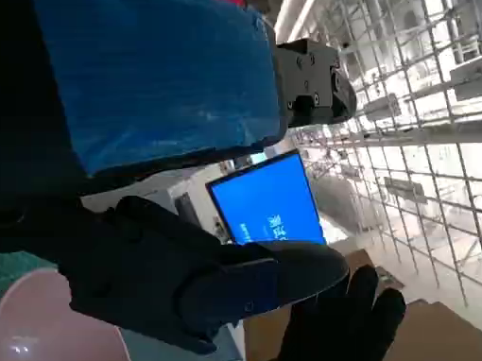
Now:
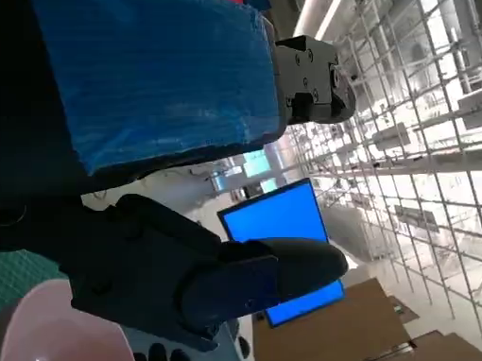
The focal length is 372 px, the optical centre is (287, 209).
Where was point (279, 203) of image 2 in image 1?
[269, 175]
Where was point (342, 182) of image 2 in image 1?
[332, 154]
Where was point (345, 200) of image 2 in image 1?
[335, 172]
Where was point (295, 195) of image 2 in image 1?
[284, 167]
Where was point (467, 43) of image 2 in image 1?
[461, 11]
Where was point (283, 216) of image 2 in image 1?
[271, 188]
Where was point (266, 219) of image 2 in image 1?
[255, 191]
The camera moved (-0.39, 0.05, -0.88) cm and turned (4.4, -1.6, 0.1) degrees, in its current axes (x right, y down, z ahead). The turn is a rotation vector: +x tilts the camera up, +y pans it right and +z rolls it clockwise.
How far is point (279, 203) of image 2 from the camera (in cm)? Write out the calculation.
Match in image 1: (269, 175)
Lens distortion: small
Corrected for the turn = (269, 175) rotated by (-4.4, 1.6, -0.1) degrees = (279, 204)
Shift in y = 204 - 203 = 1 px, too small to triangulate
Depth: about 136.0 cm
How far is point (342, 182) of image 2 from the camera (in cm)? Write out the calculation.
Match in image 1: (332, 154)
Lens distortion: small
Corrected for the turn = (332, 154) rotated by (-4.4, 1.6, -0.1) degrees = (342, 183)
Shift in y = 183 - 182 = 1 px, too small to triangulate
Depth: about 601.7 cm
